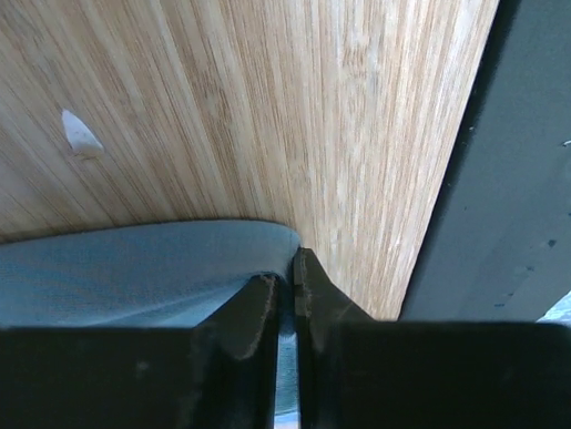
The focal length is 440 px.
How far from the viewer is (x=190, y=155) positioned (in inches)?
4.10

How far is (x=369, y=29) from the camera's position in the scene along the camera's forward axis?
0.278 ft

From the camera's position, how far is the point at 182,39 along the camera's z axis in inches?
3.10

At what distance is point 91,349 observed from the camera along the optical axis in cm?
3.3

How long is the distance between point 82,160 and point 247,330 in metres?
0.06

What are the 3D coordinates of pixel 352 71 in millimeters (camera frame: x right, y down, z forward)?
(14, -31, 93)

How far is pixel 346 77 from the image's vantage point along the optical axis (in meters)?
0.09

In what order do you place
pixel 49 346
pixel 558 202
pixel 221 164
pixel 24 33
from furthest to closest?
pixel 558 202 → pixel 221 164 → pixel 24 33 → pixel 49 346

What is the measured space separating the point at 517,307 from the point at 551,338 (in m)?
0.26

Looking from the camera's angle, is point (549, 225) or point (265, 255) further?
point (549, 225)

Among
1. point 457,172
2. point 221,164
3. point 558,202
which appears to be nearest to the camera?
point 221,164

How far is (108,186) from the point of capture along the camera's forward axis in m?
0.11

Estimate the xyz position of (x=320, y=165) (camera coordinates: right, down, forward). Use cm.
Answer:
(1.0, -1.3, 11.8)

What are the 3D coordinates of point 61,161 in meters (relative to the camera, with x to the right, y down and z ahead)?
(-0.050, -0.012, 0.097)

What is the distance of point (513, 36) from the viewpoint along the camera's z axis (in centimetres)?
9.1

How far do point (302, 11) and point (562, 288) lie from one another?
24.4 centimetres

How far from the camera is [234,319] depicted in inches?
3.27

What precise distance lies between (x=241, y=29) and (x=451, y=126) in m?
0.07

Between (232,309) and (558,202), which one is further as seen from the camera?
(558,202)

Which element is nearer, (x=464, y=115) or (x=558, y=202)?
(x=464, y=115)

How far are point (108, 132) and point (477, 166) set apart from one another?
10.3 centimetres

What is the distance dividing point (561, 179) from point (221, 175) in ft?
0.38

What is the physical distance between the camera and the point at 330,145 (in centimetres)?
11.2
